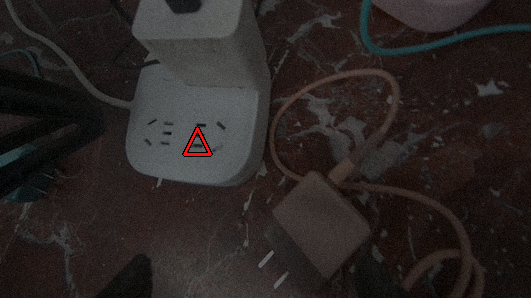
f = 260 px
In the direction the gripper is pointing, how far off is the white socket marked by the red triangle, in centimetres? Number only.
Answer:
8.3
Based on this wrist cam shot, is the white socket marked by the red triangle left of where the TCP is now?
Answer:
Yes
